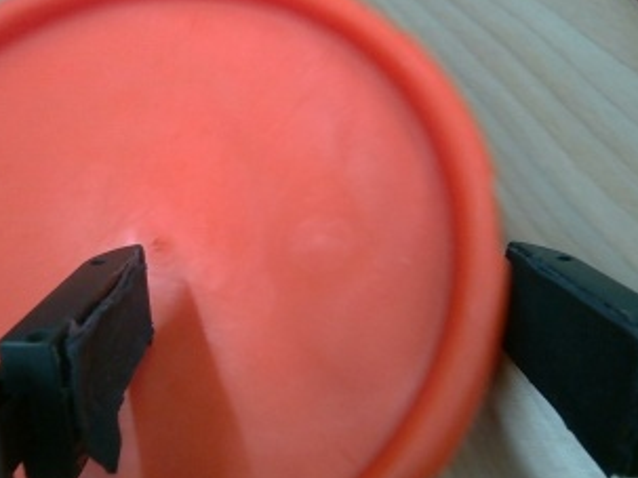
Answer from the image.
Calculate the distance from pixel (310, 411) to pixel (392, 156). Report lengths in m. Tell me briefly. Pixel (310, 411) and pixel (392, 156) are 0.057 m apart.
Find the orange disc and give the pixel. (154, 228)
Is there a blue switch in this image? No
Pixel (121, 308) — depth, in m? Tell me briefly. Along the camera's viewing axis, pixel (121, 308) is 0.074 m out.
